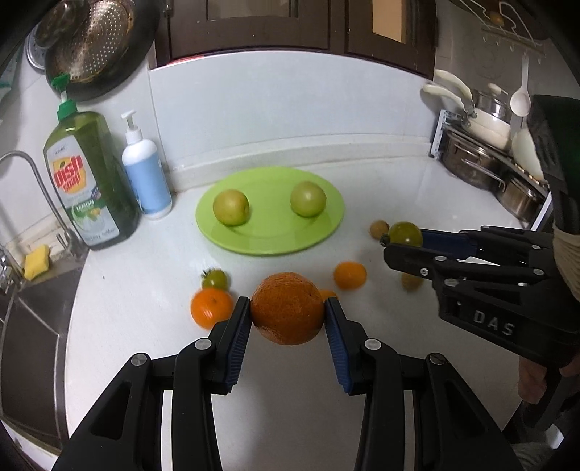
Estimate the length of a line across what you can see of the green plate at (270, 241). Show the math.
Physical span: about 21.7 cm
Edges: (195, 218), (344, 203)
Apparent span = sqrt((344 - 195)^2 + (218 - 203)^2) = 150 px
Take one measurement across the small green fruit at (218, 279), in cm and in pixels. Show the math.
Physical span: about 3.0 cm
Edges: (202, 277), (230, 281)
Apparent span = sqrt((230 - 202)^2 + (281 - 277)^2) = 28 px
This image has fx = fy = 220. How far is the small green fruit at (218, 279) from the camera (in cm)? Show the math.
Distance from the camera = focal length * physical span / apparent span = 220 * 3.0 / 28 = 23.6 cm
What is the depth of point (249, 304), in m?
0.112
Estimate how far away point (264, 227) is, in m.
0.304
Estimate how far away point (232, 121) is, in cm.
35.6
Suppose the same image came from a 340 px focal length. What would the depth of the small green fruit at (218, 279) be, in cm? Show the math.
Distance from the camera = focal length * physical span / apparent span = 340 * 3.0 / 28 = 36.4 cm
